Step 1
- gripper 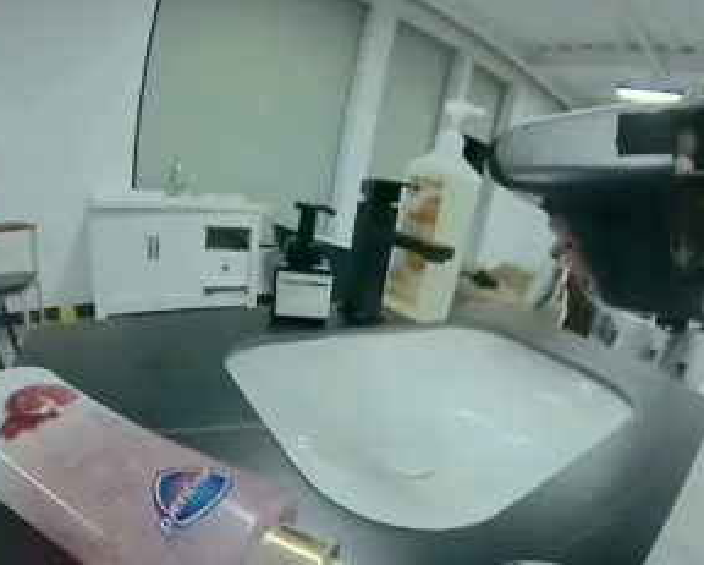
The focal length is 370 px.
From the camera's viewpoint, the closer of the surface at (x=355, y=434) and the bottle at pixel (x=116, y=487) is the bottle at pixel (x=116, y=487).
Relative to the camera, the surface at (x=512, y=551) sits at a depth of fourteen centimetres.
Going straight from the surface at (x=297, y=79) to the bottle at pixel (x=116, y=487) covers three hundred thirty-three centimetres.
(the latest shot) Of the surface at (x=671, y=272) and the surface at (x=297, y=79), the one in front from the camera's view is the surface at (x=671, y=272).
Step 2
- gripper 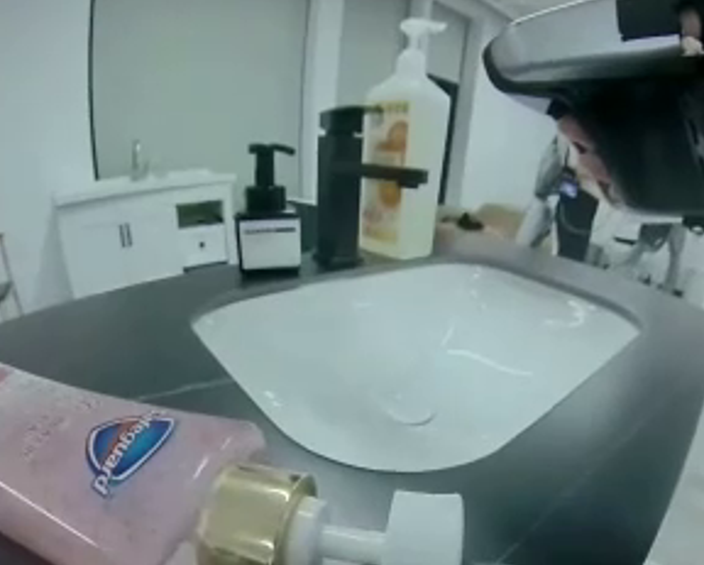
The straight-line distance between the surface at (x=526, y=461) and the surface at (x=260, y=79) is three hundred thirty-one centimetres.
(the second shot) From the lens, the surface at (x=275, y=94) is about two hundred ninety-nine centimetres away.
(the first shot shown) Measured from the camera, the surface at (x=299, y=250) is forty-five centimetres away.
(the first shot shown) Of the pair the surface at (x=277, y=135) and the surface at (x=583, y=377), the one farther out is the surface at (x=277, y=135).
